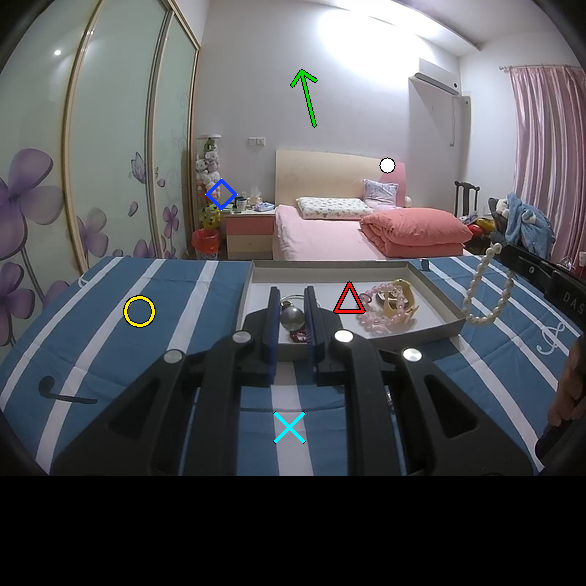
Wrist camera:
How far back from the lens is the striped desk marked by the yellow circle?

28.3 centimetres

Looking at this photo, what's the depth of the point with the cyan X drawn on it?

15.4 centimetres

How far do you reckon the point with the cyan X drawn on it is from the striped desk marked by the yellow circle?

27.9 centimetres

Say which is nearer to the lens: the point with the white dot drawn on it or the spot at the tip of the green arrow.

the spot at the tip of the green arrow

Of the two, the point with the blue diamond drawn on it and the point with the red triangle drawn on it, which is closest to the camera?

the point with the red triangle drawn on it

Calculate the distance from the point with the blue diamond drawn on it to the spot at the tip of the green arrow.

155.7 centimetres

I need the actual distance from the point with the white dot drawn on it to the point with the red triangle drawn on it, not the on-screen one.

230.2 centimetres

